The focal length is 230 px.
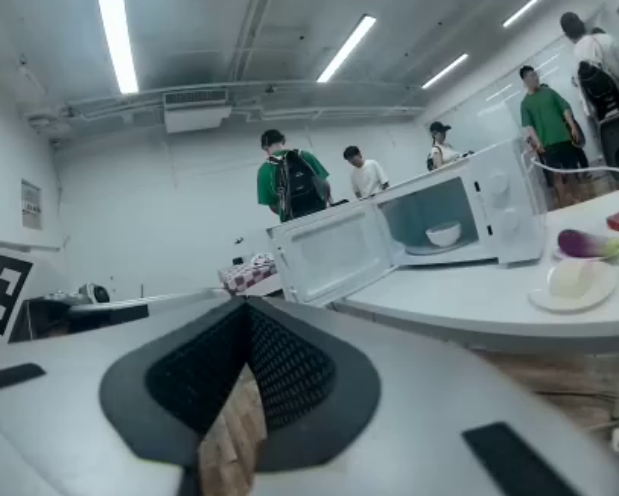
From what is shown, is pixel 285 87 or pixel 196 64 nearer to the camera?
pixel 196 64

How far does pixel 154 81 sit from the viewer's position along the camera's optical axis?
2.04 m

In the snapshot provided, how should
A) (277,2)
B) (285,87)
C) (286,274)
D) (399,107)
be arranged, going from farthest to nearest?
1. (399,107)
2. (285,87)
3. (277,2)
4. (286,274)

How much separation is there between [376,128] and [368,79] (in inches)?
43.67

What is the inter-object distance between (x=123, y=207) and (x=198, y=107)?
5.924 feet

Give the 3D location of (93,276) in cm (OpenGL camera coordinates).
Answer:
(-284.3, -57.7, -230.7)

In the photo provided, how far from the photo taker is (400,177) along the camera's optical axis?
5.07 metres

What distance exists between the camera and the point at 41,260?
5.144 feet

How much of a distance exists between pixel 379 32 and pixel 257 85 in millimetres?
2497

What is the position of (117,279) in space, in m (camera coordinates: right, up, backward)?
(-2.524, -0.579, -2.480)

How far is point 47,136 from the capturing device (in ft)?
5.18

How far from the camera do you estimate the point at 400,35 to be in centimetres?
319.4

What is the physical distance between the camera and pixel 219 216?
10.374 ft

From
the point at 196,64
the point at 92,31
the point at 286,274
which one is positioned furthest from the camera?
the point at 196,64

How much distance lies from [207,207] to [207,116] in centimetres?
136.8

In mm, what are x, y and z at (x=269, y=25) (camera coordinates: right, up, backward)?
(-346, 2870, -2074)

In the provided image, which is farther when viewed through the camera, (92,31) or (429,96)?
(429,96)

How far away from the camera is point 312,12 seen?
83.44 inches

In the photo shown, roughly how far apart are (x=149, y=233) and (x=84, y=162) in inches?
60.82

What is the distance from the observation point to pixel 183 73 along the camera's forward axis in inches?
84.82

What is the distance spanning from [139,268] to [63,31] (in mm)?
3018

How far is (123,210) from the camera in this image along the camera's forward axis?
2.49 m

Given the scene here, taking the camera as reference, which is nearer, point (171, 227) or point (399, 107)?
point (171, 227)
